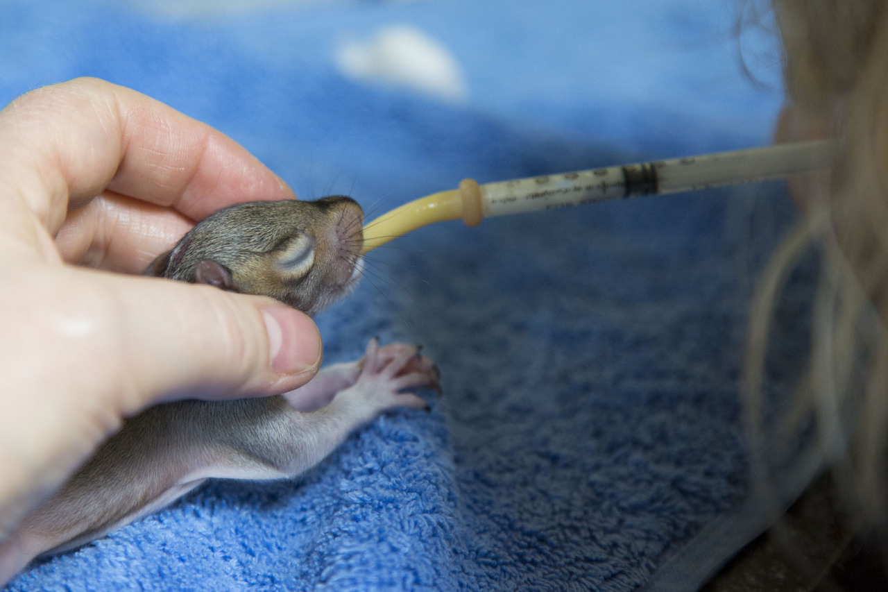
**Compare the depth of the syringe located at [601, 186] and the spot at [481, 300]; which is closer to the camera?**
The syringe located at [601, 186] is in front.

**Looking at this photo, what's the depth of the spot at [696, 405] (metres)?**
Somewhere near 0.204 metres.

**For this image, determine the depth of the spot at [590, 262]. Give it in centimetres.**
That's 26.2 centimetres.

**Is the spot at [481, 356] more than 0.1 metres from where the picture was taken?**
Yes

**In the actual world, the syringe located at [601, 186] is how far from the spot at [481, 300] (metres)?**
Straight line: 0.074 metres.

